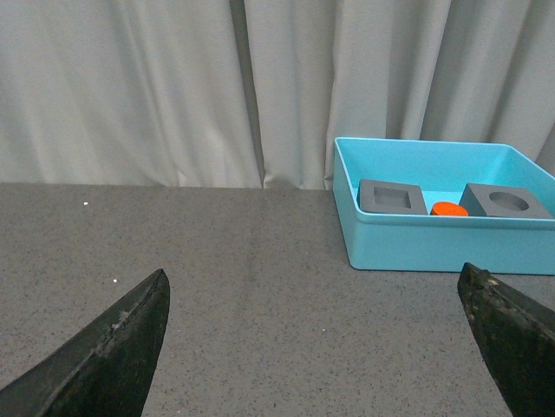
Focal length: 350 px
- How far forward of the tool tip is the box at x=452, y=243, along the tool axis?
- about 0.290 m
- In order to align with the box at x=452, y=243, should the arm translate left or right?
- right
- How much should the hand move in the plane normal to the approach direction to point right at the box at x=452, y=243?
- 0.219 m right, 0.191 m down
